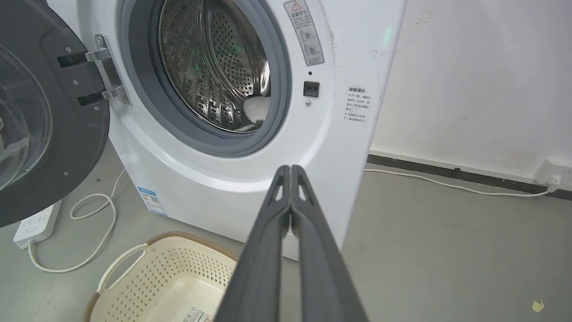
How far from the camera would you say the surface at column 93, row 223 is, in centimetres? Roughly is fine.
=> Roughly 71 centimetres from the viewpoint.
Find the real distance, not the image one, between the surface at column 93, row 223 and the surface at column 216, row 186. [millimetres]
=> Close to 548 millimetres.
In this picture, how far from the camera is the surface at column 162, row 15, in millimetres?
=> It's about 417 millimetres away.
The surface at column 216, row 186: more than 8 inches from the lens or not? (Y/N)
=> Y
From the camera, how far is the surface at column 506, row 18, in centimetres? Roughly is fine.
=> 55 centimetres.
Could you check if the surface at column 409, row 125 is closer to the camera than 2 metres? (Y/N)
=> Y
